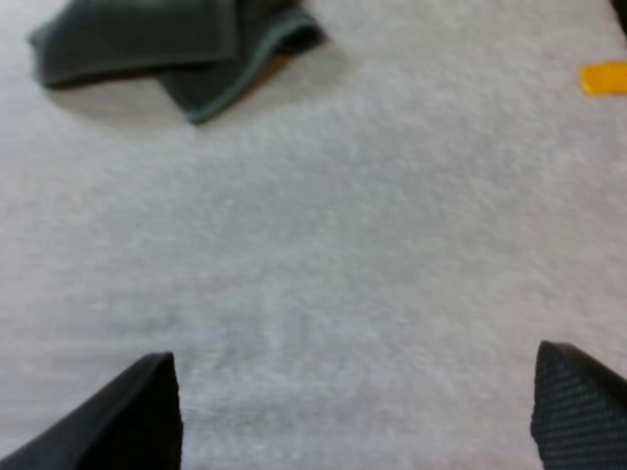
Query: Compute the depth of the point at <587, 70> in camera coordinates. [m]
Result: 0.332m or so.
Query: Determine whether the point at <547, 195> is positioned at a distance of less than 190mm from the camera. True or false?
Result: false
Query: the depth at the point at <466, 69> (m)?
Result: Looks like 0.350m.
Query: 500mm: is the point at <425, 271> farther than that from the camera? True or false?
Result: false
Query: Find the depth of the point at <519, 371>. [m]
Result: 0.268m or so.
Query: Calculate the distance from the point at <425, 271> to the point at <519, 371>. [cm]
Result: Just about 6.5cm.
